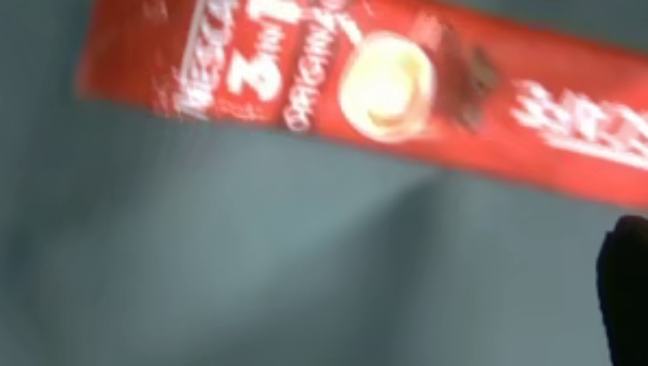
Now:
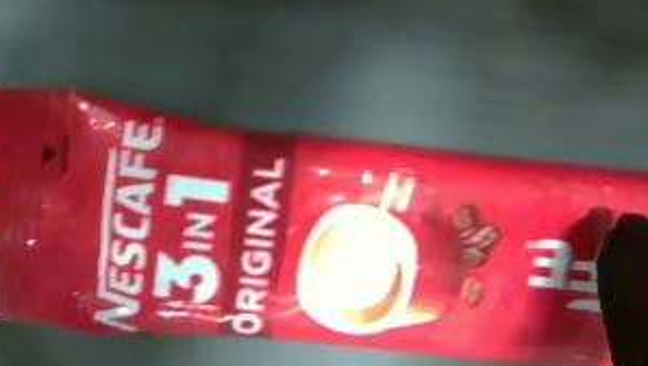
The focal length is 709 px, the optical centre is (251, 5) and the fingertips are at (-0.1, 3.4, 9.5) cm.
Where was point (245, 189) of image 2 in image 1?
[311, 13]
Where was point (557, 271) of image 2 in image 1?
[537, 110]
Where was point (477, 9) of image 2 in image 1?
out of view
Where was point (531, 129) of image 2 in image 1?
out of view
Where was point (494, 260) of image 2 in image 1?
[492, 95]
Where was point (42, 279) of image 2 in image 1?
[135, 67]
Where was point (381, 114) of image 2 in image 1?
out of view
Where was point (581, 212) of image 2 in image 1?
[559, 66]
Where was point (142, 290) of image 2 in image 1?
[217, 86]
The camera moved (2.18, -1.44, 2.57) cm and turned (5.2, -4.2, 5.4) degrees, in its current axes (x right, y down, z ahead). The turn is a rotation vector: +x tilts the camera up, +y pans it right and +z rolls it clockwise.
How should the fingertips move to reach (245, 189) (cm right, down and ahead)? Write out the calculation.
Match in image 1: (311, 13)
Lens distortion: small
Without the rotation = (311, 13) rotated by (-5.2, 4.2, -5.4) degrees = (368, 70)
Parallax in x = 368 - 245 = 123 px
Pixels from centre = 368 - 251 = 117 px
Depth = (focal length × move right - pixels from centre × move ahead) / parallax = (709 × 2.18 - 117 × 2.57) / 123 = (1545.62 - 300.69) / 123 = 1244.93 / 123 = 10.1 cm
Right of the camera = (x - centre x) × depth / focal length = (245 - 251) × 10.1 / 709 = -0.1 cm
Down from the camera = (y - centre y) × depth / focal length = (189 - 5) × 10.1 / 709 = 2.6 cm
From the fingertips = (right, down, depth) - fingertips = (-0.1, 2.6, 10.1) - (-0.1, 3.4, 9.5) = (0.0, -0.8, 0.6) cm
If I closed now, would that point be between the fingertips? maybe
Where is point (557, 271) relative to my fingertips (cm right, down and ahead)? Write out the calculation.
Match in image 1: (537, 110)
Lens distortion: small
Without the rotation = (537, 110) rotated by (-5.2, 4.2, -5.4) degrees = (617, 150)
Parallax in y = 150 - 271 = -121 px
Pixels from centre = 150 - 5 = 145 px
Depth = (focal length × move down - pixels from centre × move ahead) / parallax = (709 × (-1.44) - 145 × 2.57) / (-121) = (-1020.96 - 372.65) / (-121) = -1393.61 / (-121) = 11.5 cm
Right of the camera = (x - centre x) × depth / focal length = (557 - 251) × 11.5 / 709 = 5.0 cm
Down from the camera = (y - centre y) × depth / focal length = (271 - 5) × 11.5 / 709 = 4.3 cm
From the fingertips = (right, down, depth) - fingertips = (5.0, 4.3, 11.5) - (-0.1, 3.4, 9.5) = (5.1, 0.9, 2.0) cm
If I closed now, would that point be between the fingertips? no
